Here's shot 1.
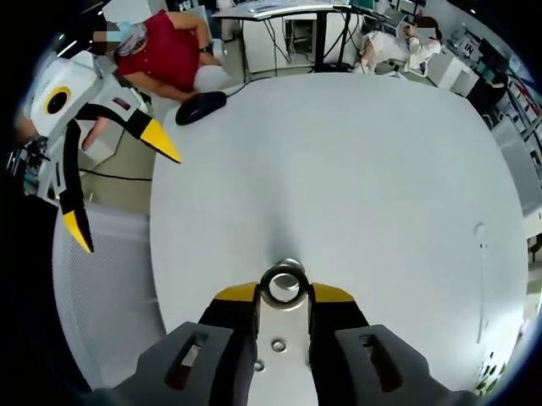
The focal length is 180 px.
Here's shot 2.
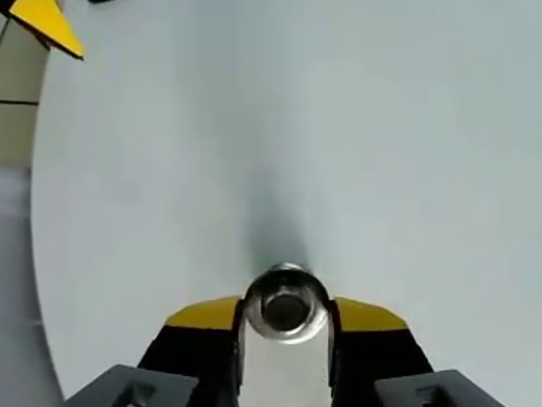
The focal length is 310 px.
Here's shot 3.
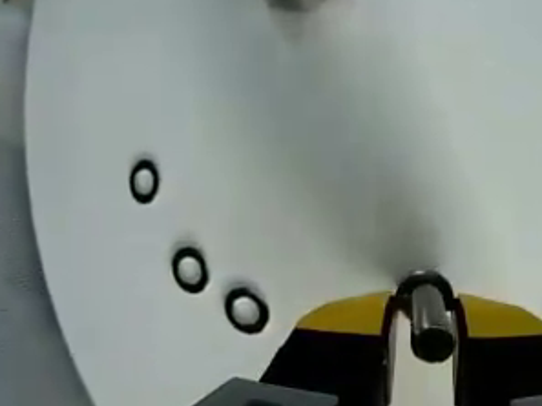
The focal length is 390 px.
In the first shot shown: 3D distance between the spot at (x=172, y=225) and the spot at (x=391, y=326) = 34.5 cm.
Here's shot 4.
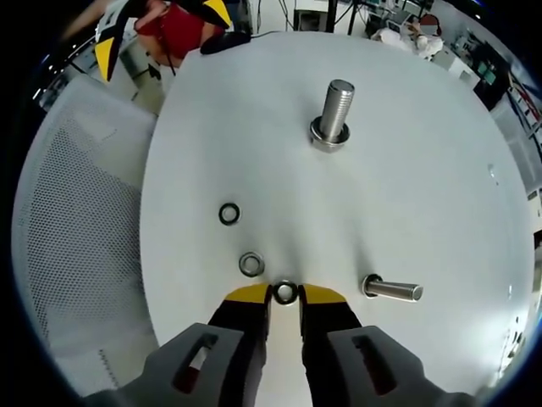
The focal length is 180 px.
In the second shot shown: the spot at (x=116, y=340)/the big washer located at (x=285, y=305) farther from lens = The spot at (x=116, y=340).
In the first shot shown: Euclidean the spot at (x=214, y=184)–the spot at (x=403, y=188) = 28.5 cm.
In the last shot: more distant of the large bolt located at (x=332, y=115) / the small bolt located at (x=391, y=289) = The large bolt.
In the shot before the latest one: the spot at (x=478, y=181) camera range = 12.0 cm.
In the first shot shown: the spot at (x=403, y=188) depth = 22.7 cm.
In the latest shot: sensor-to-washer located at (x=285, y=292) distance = 12.1 cm.
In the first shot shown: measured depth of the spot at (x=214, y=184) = 25.0 cm.
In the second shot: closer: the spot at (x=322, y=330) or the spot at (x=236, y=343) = The spot at (x=236, y=343).
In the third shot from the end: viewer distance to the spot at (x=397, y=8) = 21.4 cm.
